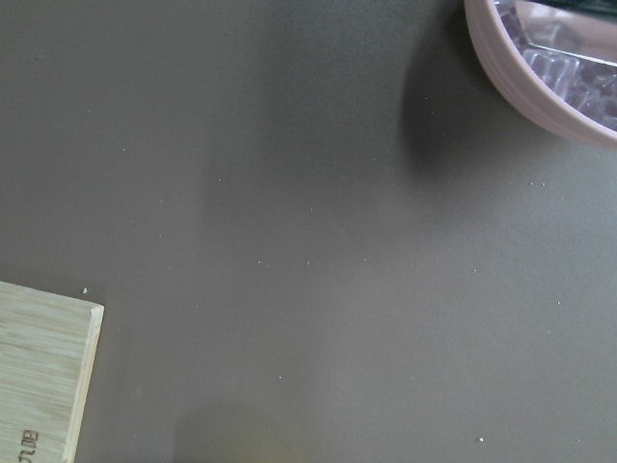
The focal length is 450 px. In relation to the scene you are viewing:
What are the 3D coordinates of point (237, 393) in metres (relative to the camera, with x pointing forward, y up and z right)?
(0.301, -0.110, -0.049)

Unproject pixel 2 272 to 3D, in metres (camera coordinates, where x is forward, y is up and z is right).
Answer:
(0.302, -0.029, -0.209)

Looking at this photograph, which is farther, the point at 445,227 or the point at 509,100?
the point at 445,227

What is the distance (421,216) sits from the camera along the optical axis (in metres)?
0.301

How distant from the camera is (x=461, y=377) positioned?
0.300 meters

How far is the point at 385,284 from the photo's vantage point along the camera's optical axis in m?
0.301

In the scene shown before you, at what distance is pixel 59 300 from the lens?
0.943 feet

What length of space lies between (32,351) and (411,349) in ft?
0.812

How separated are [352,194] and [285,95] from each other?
0.081 meters

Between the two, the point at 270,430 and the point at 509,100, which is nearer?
the point at 509,100

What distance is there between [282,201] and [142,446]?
0.191 m

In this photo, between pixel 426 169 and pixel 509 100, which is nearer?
pixel 509 100

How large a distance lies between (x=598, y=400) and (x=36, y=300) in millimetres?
378

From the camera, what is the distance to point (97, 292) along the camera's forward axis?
30.2 cm

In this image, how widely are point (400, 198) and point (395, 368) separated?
115mm

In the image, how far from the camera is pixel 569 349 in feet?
0.983

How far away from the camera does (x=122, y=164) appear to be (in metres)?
0.302

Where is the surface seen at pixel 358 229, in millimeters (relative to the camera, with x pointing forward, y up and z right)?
(301, 1, 33)

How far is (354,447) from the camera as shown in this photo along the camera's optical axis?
300 millimetres

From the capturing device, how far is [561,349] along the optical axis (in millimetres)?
300

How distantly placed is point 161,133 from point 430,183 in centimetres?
18.5
